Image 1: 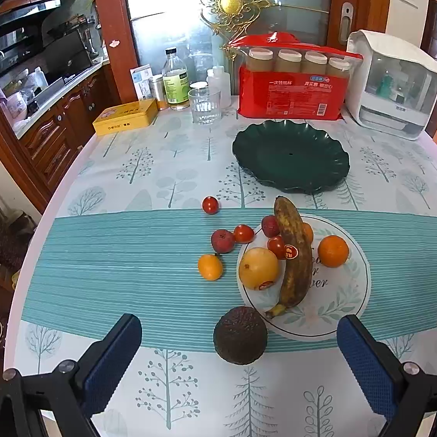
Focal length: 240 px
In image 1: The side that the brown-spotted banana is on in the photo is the right.
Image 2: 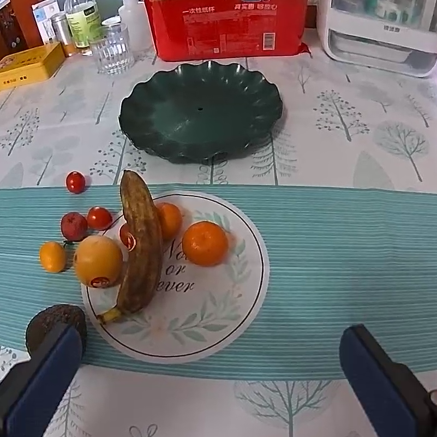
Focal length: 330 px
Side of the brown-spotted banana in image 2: left.
